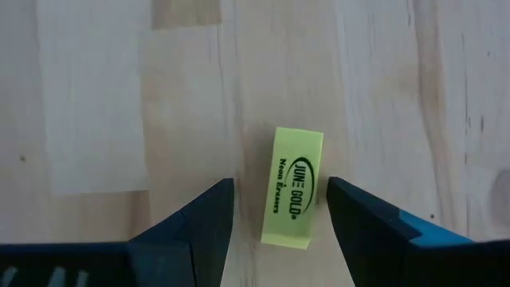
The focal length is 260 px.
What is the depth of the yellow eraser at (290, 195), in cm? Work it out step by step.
True size ≈ 4.5 cm
Edges: (284, 246), (300, 129)
Size in the image = √((300 − 284)² + (246 − 129)²) = 118 px
Depth = focal length × true size / size in the image = 260 × 4.5 / 118 = 9.9 cm
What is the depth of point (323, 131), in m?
0.109
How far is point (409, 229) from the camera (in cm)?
6.4
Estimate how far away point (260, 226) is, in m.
0.108
